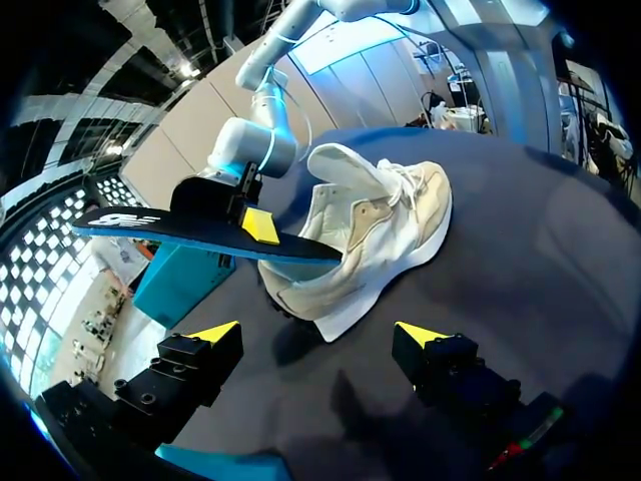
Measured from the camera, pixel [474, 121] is 1.442 m away.
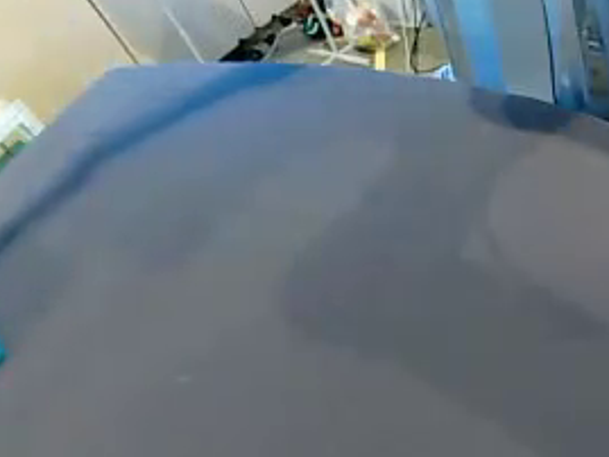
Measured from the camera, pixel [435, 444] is 0.311 m away.
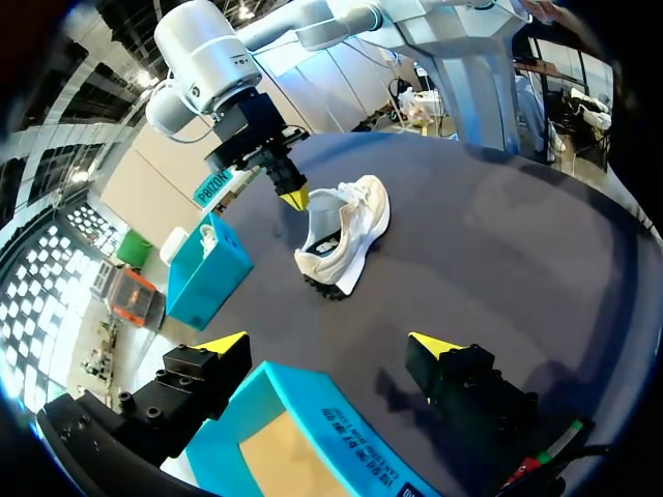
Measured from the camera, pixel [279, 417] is 0.320 m away.
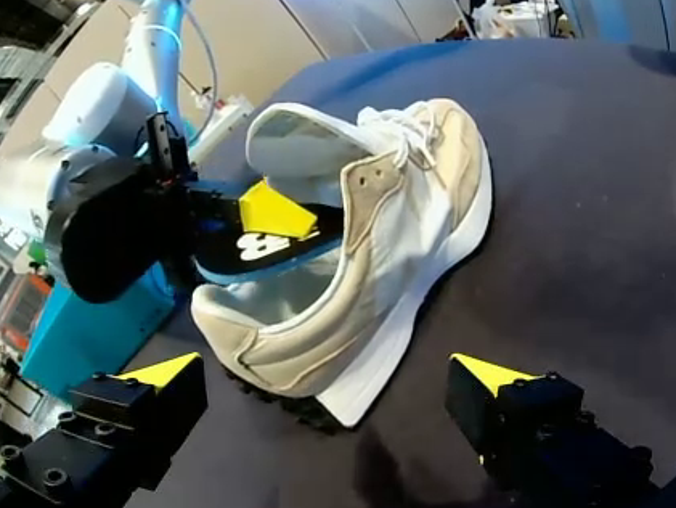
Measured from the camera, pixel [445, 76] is 0.428 m away.
